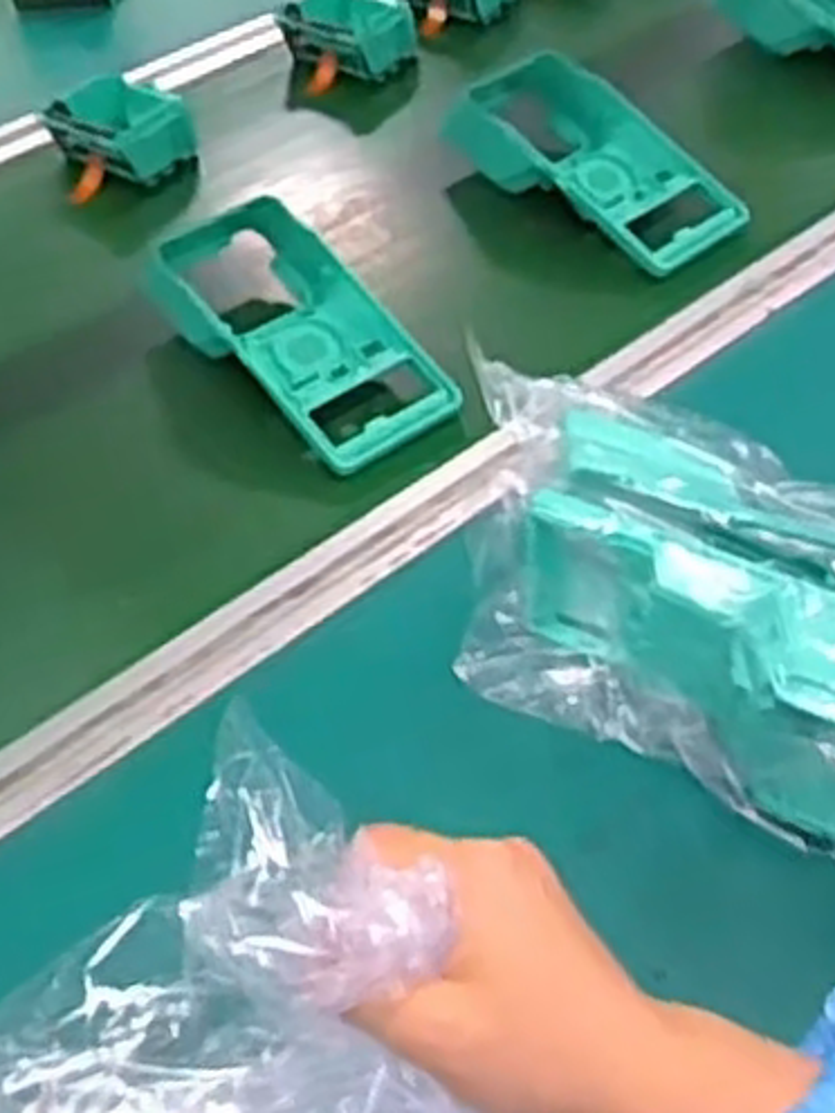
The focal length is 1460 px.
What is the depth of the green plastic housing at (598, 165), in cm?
85.6
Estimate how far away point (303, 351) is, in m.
0.730
